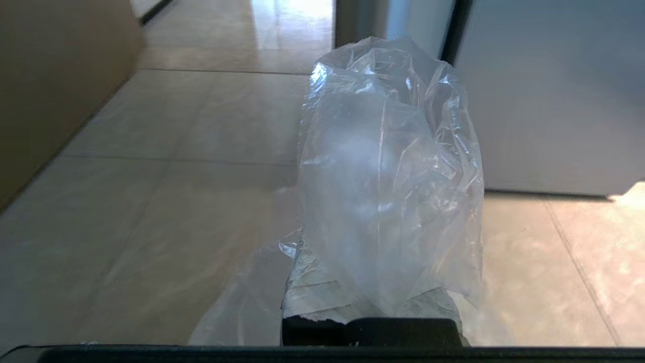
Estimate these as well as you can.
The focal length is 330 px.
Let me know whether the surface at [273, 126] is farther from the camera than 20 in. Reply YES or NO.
YES
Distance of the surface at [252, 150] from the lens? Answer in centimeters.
113.4 cm.
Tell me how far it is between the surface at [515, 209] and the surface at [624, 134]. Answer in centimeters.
About 31.7 cm, straight-line.
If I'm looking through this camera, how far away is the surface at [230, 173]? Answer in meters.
About 1.058 m from the camera.
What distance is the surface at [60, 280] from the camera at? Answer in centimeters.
Depth: 79.8 cm.
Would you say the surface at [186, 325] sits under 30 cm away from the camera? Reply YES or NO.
NO
